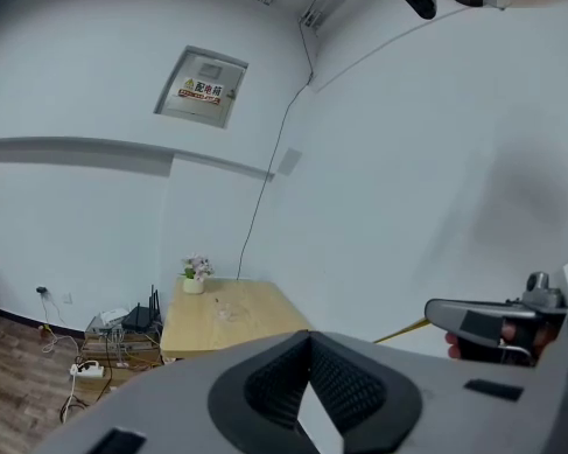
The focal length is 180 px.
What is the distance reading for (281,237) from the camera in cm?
117.4

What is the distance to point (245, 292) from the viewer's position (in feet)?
3.176

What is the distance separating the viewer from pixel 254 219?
1.241 metres

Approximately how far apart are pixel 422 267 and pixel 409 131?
467 millimetres

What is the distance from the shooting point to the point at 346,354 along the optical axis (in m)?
0.065

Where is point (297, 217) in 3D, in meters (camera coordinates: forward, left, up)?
(1.038, -0.082, 0.056)

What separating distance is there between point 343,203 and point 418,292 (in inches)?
18.21

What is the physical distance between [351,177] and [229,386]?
78.3cm

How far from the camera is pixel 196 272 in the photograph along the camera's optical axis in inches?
31.18

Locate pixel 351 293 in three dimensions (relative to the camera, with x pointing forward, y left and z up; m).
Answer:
(0.610, -0.257, -0.254)

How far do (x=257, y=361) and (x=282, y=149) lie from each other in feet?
4.126

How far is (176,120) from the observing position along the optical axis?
0.935 m

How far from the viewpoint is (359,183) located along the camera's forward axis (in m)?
0.668

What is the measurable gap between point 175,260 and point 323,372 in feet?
4.110

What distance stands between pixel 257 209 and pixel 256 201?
58mm

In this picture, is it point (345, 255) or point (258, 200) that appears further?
point (258, 200)

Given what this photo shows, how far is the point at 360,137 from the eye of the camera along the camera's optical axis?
69.4 centimetres

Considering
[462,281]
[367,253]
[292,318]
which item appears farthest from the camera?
[292,318]

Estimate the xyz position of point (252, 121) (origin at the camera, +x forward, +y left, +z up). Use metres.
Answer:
(1.110, 0.221, 0.705)

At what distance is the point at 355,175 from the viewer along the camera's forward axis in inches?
27.51

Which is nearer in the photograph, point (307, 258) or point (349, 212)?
point (349, 212)

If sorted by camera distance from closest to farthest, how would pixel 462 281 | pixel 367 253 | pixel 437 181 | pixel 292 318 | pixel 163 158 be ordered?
1. pixel 462 281
2. pixel 437 181
3. pixel 367 253
4. pixel 292 318
5. pixel 163 158
